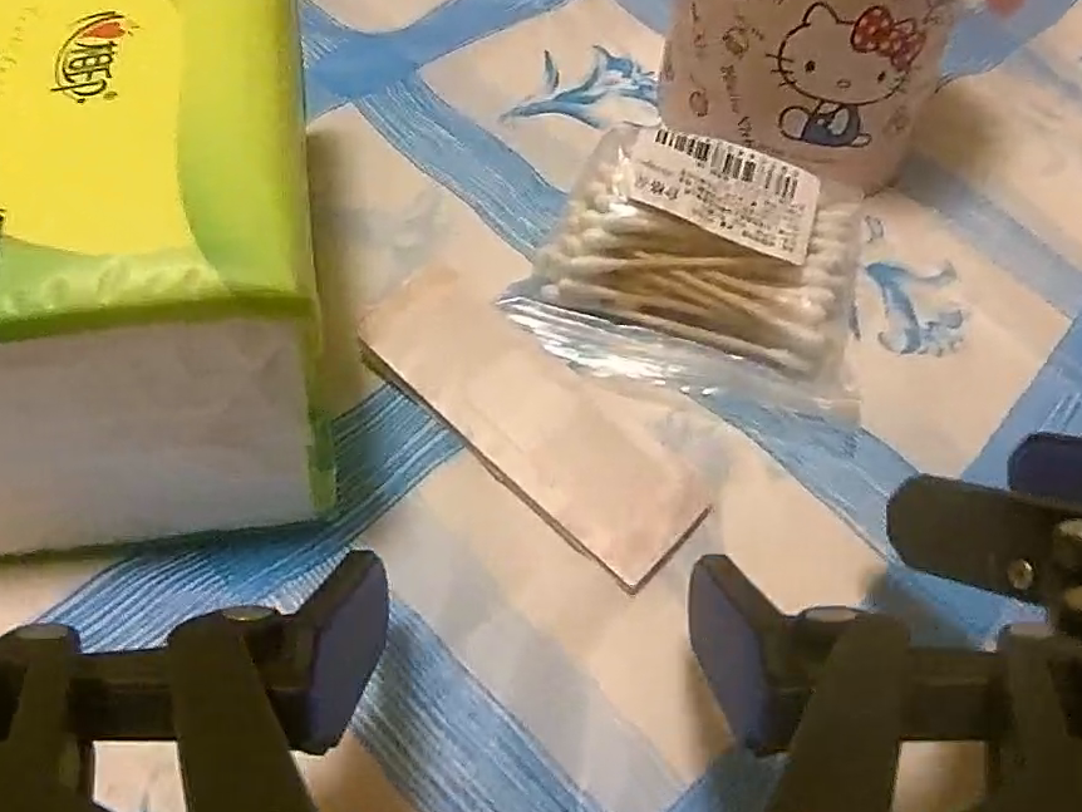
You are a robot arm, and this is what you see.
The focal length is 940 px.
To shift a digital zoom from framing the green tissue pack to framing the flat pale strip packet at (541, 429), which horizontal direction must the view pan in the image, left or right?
right

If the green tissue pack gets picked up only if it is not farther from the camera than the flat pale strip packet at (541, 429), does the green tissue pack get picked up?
yes

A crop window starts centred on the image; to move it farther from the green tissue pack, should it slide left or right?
right

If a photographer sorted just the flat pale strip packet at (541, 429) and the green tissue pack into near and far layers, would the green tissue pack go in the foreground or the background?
the foreground

